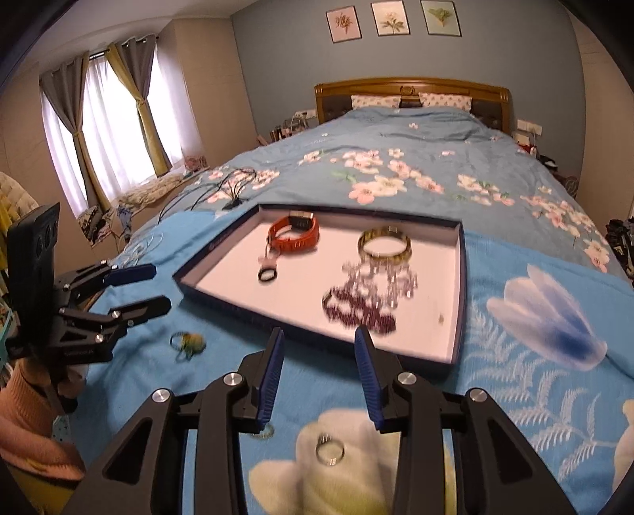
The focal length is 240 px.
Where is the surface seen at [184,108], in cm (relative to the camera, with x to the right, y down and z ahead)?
(-137.5, -171.0, 178.7)

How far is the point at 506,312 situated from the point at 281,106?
2878 mm

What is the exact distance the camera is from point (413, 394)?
0.220ft

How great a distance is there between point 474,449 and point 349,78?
2.543 metres

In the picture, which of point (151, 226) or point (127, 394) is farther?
point (151, 226)

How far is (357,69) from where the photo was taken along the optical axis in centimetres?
162.6

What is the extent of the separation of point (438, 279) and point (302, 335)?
5.74 inches

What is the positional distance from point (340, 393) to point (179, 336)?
0.176 metres

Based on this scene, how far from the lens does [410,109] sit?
4.827ft

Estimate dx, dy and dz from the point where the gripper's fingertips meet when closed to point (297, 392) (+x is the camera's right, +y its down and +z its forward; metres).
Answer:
(-0.017, 0.051, 0.036)

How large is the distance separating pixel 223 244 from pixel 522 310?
0.368 metres

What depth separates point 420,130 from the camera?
4.107 feet

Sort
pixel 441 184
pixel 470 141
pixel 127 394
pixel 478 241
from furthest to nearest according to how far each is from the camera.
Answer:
1. pixel 470 141
2. pixel 441 184
3. pixel 478 241
4. pixel 127 394

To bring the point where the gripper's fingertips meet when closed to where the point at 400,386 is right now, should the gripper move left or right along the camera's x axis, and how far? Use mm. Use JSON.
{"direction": "right", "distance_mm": 26}

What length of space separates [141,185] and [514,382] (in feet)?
9.054

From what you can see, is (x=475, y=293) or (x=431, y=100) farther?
(x=431, y=100)

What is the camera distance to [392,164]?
711 mm

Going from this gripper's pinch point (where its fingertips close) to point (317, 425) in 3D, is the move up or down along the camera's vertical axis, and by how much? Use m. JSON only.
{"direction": "down", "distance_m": 0.066}

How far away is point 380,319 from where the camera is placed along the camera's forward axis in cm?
20.2

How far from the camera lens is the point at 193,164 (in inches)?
86.77

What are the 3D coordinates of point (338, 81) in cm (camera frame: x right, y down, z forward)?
(19.2, -184.9, 178.6)

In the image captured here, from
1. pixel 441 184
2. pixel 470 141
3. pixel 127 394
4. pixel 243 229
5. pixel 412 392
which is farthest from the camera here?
pixel 470 141

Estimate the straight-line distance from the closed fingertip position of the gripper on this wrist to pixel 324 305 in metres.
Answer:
0.097

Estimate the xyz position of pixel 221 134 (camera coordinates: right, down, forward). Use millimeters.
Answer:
(-1066, -1532, 2201)

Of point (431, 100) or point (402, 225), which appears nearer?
point (402, 225)

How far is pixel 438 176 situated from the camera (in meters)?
0.662

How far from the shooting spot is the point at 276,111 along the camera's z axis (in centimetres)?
230.6
